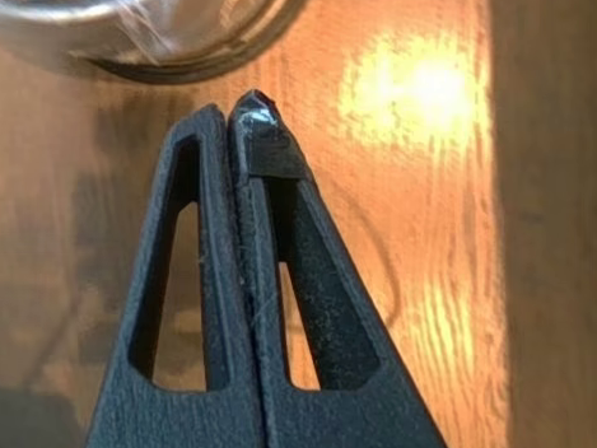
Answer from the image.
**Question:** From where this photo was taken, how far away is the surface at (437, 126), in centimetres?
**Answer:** 62.5

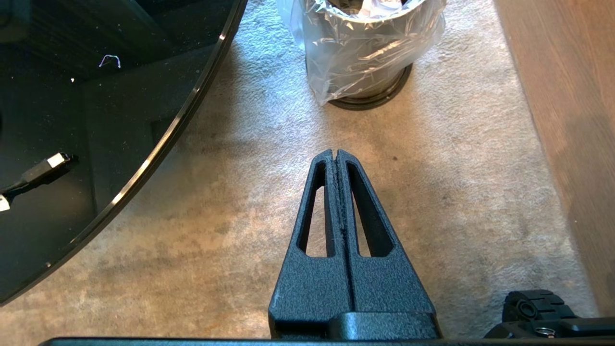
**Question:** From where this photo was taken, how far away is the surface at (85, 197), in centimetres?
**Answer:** 26.6

